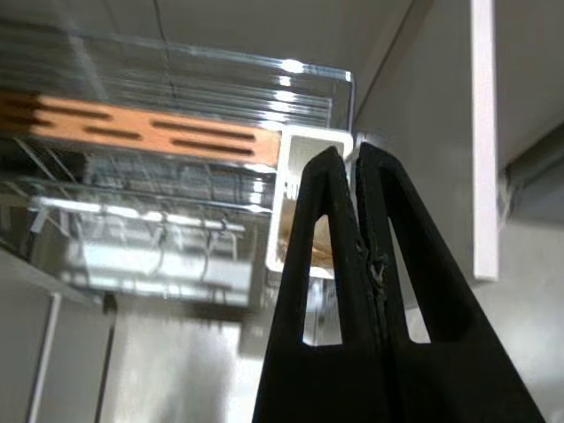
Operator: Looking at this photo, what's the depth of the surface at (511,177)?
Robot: 1174 millimeters
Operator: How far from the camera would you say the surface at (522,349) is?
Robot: 1130 millimeters
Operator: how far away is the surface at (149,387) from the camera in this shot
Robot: 1087 millimeters
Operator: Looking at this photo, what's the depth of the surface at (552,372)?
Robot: 1120 millimeters
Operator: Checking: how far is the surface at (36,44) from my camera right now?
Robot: 707 millimeters
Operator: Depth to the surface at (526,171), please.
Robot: 1130 millimeters
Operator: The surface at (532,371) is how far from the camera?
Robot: 1124 millimeters
